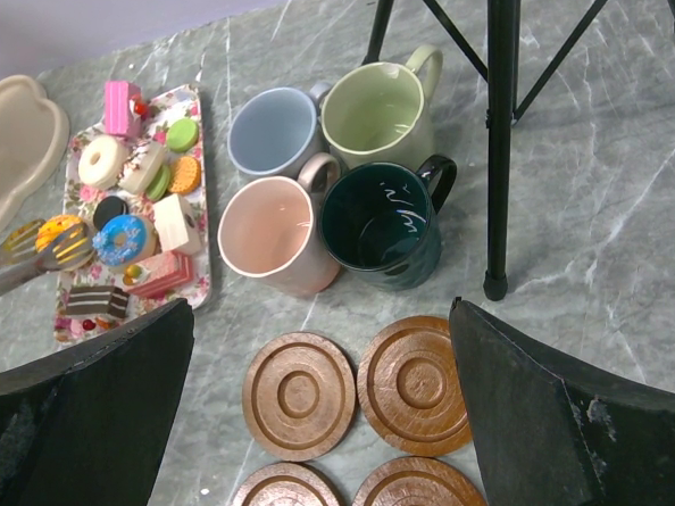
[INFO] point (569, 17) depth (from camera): 42.6 centimetres
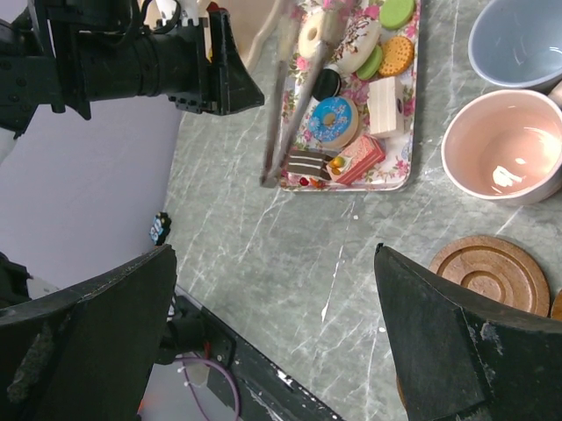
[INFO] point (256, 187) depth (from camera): 59.3 centimetres
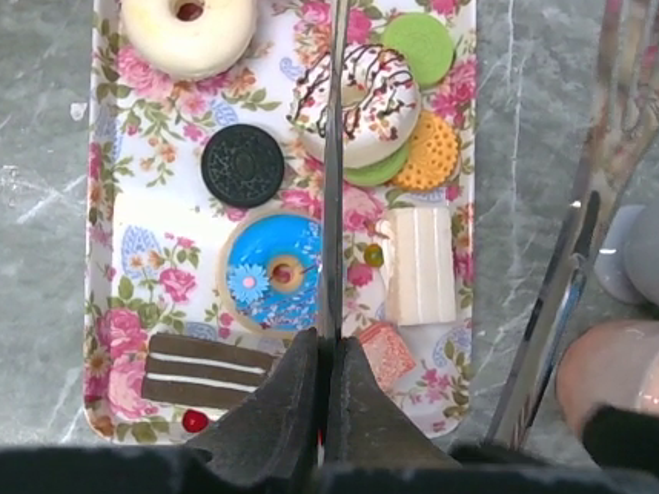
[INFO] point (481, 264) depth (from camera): 36.9 centimetres
